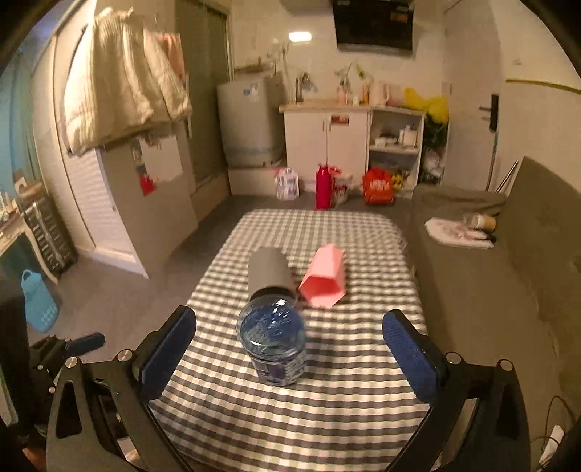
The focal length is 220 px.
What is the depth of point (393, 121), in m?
1.64
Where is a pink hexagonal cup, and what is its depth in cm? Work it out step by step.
Location: (321, 285)
Edge pixels: (313, 307), (342, 249)
Apparent span = √((342 − 313)² + (307 − 249)²) = 65 px
Actual span ≈ 11.0 cm
Depth = focal length × actual span ÷ apparent span = 220 × 11.0 ÷ 65 = 37.2 cm
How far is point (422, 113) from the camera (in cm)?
140.0
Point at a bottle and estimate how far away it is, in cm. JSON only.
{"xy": [323, 182], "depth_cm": 155.9}
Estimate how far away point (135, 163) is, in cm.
95.0
